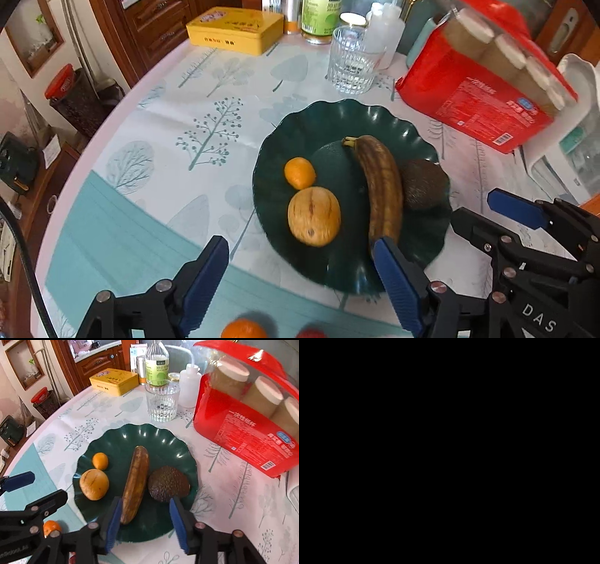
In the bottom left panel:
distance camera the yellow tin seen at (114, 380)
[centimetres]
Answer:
37.0 cm.
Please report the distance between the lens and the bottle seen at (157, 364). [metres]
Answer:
0.306 m.
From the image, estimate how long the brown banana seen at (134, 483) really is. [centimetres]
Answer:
13.5 cm.
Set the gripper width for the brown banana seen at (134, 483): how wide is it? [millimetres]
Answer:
32 mm.
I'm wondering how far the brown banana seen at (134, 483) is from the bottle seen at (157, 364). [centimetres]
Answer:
34.1 cm.
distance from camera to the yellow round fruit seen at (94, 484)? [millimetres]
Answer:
207 mm.
